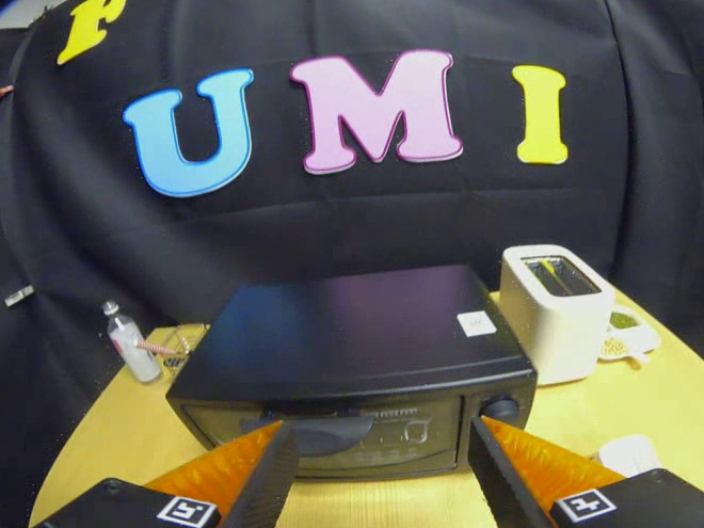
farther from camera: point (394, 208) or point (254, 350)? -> point (394, 208)
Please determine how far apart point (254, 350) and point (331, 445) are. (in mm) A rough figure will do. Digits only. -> 129
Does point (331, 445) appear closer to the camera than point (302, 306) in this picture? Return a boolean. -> True
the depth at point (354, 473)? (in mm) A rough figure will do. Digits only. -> 298
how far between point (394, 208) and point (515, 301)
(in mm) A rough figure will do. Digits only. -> 404
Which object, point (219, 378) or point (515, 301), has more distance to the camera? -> point (515, 301)
